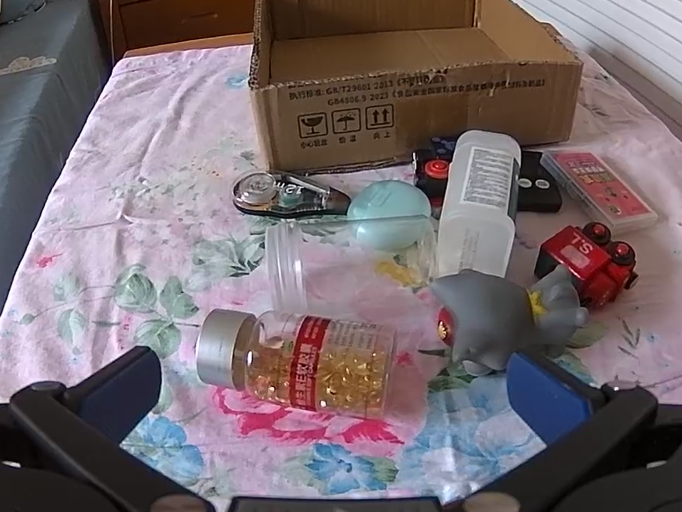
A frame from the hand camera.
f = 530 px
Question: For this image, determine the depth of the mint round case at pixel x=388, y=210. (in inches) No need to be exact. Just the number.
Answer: 13

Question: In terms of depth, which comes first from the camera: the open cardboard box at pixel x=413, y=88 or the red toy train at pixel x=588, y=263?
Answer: red toy train

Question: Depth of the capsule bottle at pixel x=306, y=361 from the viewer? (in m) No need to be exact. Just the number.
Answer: 0.23

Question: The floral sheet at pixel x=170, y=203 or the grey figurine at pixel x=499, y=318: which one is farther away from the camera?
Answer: floral sheet

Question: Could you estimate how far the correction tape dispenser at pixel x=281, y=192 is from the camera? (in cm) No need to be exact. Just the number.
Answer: 37

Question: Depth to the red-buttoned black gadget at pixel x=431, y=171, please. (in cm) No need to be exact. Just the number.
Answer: 36

